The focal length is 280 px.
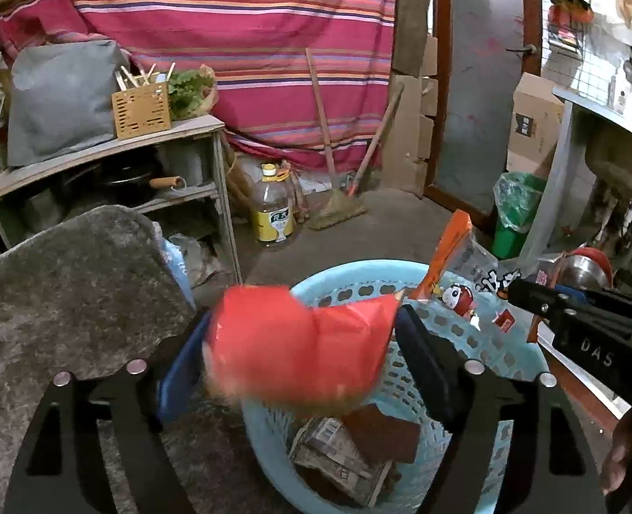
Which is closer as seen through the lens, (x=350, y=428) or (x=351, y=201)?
(x=350, y=428)

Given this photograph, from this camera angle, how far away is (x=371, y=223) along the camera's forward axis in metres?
1.32

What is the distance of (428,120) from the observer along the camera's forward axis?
1.33 meters

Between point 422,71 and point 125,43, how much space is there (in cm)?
141.9

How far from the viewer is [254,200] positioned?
1.05 metres

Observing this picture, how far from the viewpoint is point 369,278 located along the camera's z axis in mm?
276

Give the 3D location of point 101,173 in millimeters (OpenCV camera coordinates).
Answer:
(-627, -234, 628)

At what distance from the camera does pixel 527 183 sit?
83.5 cm

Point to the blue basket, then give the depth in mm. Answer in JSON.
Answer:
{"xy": [506, 358], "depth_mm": 215}

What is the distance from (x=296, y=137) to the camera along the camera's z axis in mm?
1192

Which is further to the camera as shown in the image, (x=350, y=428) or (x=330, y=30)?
(x=330, y=30)

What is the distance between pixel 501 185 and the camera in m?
0.79

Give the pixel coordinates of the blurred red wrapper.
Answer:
(304, 349)

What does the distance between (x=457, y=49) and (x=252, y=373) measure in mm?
1584

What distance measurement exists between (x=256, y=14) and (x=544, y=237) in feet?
4.10

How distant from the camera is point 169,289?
0.26 m

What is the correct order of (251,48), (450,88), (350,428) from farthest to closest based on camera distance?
(450,88), (251,48), (350,428)

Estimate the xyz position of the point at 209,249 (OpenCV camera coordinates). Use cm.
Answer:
(-38.4, -2.5, 97.9)

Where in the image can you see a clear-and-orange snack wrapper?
(455,266)

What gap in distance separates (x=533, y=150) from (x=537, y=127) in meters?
0.10
